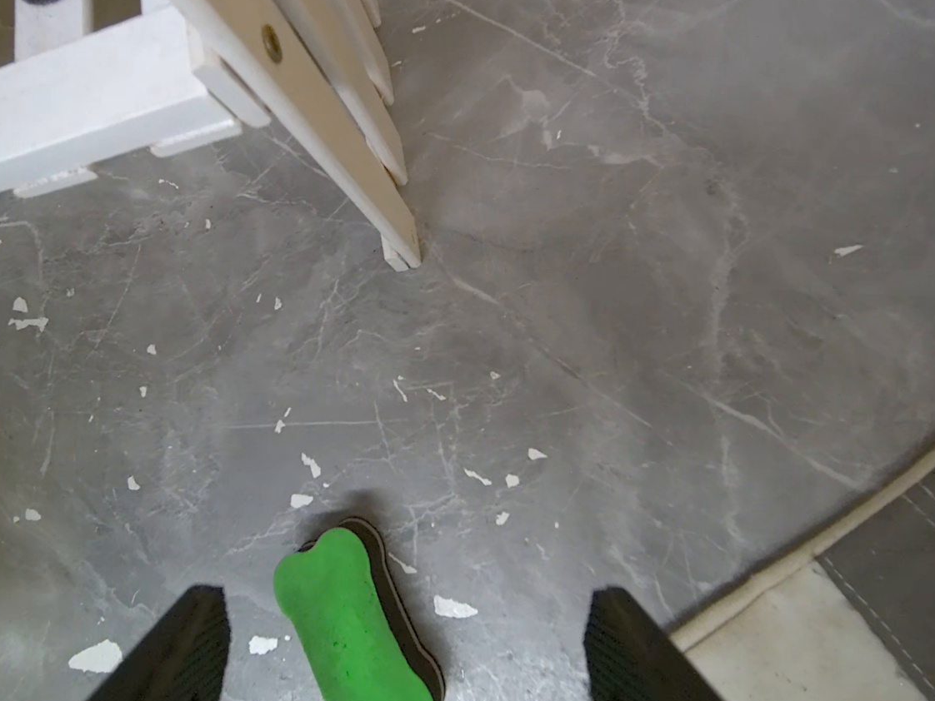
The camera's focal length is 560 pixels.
Estimate depth: the green eraser at pixel (354, 632). [m]
0.198
What would it take, sideways and vertically, for the arm to point at the green eraser at pixel (354, 632) in m? Count left and down as positive.
0.015, 0.099
